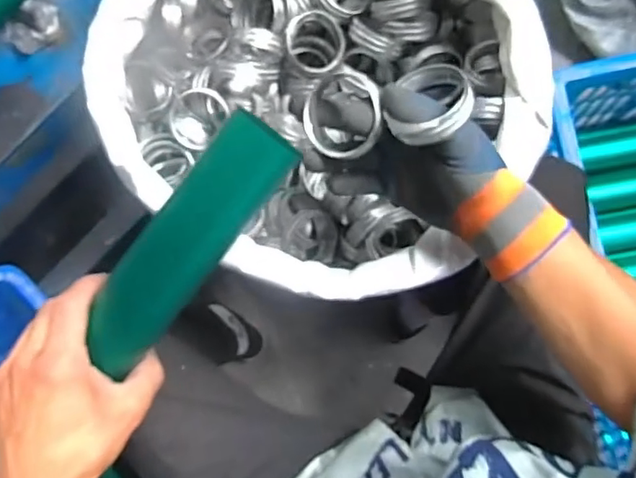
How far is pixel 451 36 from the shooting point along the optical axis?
53.2 centimetres

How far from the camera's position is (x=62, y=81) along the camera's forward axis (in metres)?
0.595

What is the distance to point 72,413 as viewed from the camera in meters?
0.324

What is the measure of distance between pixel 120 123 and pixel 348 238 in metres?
0.235

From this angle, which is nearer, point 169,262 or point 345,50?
point 169,262

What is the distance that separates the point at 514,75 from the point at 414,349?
591 mm

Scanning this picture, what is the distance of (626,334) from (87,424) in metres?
0.362

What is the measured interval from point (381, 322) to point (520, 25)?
61.0 centimetres

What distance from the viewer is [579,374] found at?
40.9 cm

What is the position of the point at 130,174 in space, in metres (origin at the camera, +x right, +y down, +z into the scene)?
(-0.162, -0.055, 0.471)

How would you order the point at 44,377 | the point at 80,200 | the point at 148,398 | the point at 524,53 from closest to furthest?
the point at 44,377
the point at 148,398
the point at 524,53
the point at 80,200

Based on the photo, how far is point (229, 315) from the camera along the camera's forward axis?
0.913 metres

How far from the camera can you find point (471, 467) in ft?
1.264

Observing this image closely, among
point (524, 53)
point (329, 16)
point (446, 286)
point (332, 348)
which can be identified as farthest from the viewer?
point (332, 348)

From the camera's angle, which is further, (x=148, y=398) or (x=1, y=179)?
(x=1, y=179)

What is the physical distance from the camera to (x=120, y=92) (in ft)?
1.673

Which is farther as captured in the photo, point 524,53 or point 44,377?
point 524,53

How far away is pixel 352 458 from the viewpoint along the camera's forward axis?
1.749ft

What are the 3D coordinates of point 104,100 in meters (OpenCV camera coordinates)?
(-0.192, -0.125, 0.492)

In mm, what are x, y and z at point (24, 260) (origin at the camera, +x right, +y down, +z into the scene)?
(-551, 40, 1028)

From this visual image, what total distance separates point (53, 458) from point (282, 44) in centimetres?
39.4

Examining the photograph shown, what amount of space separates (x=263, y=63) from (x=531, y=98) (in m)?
0.263

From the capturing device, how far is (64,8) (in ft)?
1.916
